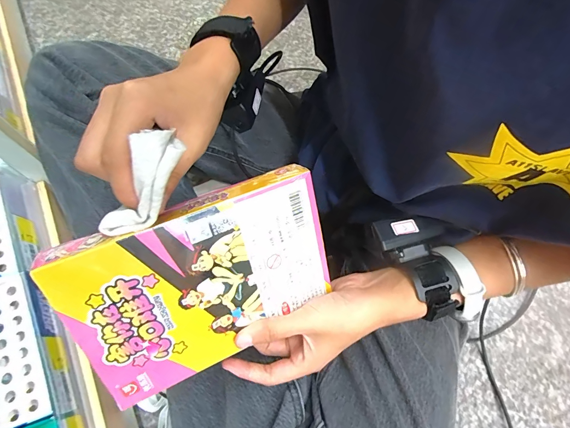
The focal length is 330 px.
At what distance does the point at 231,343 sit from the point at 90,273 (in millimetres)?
122

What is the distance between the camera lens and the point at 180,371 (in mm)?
257

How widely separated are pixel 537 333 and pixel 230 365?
1.561 feet

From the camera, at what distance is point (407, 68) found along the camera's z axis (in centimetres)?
21.1

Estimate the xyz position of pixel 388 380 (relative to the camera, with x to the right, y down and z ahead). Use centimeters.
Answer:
(9.6, 15.4, 30.1)

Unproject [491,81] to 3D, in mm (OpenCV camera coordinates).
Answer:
(112, -72, 177)

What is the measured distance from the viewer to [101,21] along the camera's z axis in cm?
75.0

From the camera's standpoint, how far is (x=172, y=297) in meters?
0.23

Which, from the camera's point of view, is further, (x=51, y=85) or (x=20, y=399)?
(x=51, y=85)

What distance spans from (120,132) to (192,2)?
2.507ft

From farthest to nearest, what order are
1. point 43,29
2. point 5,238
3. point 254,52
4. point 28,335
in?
point 43,29, point 5,238, point 28,335, point 254,52

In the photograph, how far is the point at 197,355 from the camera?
259mm

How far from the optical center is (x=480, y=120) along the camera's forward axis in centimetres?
19.4

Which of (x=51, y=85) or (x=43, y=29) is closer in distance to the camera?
(x=51, y=85)

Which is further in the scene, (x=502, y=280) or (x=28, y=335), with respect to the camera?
(x=28, y=335)

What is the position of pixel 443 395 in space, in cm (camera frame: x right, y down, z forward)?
(14.8, 17.0, 30.4)

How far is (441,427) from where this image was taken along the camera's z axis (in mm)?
288

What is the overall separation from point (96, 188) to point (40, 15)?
644mm

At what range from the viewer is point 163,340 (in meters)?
0.24

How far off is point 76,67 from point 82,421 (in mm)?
384

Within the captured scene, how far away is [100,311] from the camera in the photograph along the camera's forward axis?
0.702 feet

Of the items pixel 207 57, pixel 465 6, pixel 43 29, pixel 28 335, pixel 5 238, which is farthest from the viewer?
pixel 43 29

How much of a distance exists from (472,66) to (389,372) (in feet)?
0.86
